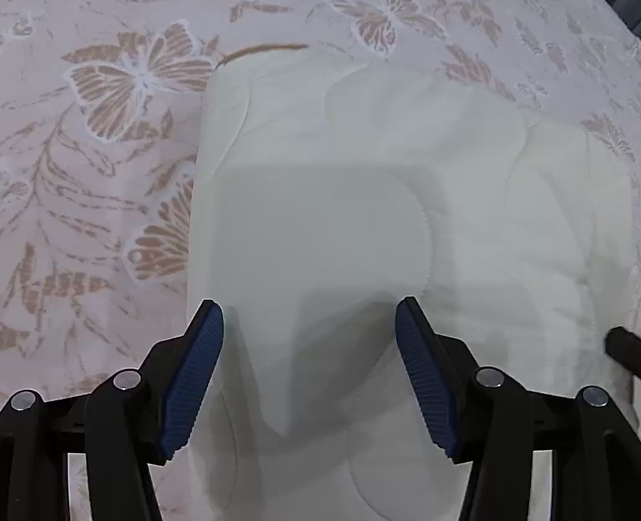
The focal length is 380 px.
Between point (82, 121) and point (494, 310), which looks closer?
point (494, 310)

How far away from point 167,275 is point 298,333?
129 mm

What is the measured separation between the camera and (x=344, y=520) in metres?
0.12

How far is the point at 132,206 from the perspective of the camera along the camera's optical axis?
9.06 inches

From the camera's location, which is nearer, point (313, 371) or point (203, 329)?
point (203, 329)

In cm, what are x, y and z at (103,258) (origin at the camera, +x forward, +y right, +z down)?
(21.5, -13.8, 0.3)

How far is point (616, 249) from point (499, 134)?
0.11 metres

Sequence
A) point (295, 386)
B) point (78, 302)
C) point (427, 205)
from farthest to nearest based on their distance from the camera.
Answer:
point (78, 302)
point (427, 205)
point (295, 386)

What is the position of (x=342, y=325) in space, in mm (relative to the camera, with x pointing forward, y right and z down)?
(132, 8, 23)

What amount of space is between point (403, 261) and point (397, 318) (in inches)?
0.93

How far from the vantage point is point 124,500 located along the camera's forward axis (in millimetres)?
46

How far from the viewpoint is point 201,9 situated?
29.9 cm

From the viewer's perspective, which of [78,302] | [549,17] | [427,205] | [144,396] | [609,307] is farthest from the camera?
[549,17]

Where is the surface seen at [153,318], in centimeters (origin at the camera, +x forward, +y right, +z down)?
(21.3, -10.0, 3.7)

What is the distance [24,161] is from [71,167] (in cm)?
4.5

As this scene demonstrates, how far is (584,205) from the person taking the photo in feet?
0.56

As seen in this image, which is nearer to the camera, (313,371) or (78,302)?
(313,371)

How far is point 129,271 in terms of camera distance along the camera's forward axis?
217 mm

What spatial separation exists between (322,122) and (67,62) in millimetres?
265

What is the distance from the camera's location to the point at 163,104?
259 millimetres

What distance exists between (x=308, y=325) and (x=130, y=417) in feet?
0.24

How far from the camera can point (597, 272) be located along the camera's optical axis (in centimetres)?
17.2

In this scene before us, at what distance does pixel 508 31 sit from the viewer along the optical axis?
433mm
